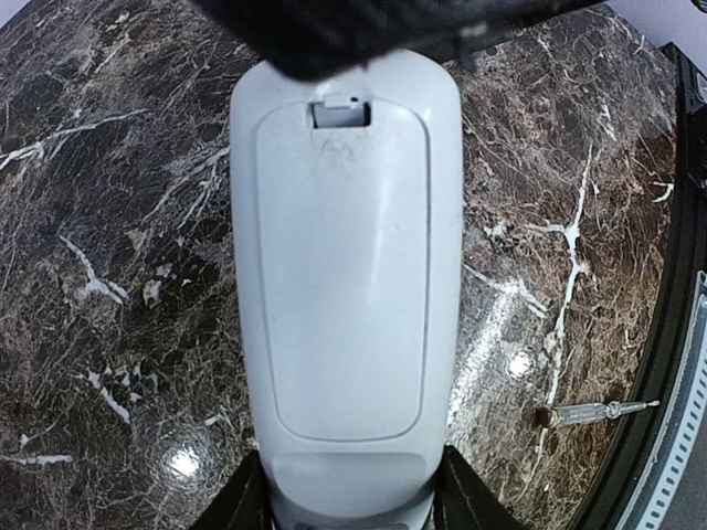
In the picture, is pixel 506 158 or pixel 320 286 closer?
pixel 320 286

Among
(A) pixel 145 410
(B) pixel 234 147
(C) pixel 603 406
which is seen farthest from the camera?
(C) pixel 603 406

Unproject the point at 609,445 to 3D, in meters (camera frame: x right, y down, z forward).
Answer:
(0.201, 0.136, 0.216)

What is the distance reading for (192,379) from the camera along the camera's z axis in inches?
7.73

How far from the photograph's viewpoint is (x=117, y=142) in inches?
8.73

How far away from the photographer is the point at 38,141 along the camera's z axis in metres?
0.21

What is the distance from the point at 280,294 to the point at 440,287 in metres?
0.03

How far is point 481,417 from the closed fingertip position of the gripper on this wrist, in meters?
0.15

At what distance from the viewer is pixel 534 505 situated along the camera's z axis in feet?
0.66

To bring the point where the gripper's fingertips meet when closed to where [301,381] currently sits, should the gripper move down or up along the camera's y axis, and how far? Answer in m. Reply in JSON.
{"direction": "up", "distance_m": 0.034}

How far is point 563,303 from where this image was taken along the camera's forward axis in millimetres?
235

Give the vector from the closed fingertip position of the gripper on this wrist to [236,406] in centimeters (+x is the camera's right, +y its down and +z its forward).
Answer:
(-6.2, 2.4, 10.4)

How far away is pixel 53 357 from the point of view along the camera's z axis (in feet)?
0.61

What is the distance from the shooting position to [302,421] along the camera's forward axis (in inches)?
2.60

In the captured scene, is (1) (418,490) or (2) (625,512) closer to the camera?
(1) (418,490)

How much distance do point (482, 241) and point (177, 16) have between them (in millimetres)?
305

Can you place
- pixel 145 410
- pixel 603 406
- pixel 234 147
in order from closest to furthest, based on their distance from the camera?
pixel 234 147 → pixel 145 410 → pixel 603 406

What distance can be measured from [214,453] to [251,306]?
0.17m

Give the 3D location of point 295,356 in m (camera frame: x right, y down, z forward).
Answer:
(-0.008, 0.015, 0.064)

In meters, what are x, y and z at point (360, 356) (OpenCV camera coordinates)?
(0.003, 0.015, 0.063)

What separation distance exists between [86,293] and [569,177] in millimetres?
357

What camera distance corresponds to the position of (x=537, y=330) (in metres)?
0.23

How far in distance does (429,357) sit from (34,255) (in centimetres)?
26.1

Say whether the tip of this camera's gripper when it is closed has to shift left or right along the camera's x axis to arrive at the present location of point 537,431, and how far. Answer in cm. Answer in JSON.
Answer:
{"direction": "right", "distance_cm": 12.6}

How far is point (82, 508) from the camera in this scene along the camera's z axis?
165 mm

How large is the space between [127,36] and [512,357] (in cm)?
38.5

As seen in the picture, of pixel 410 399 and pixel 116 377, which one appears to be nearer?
pixel 410 399
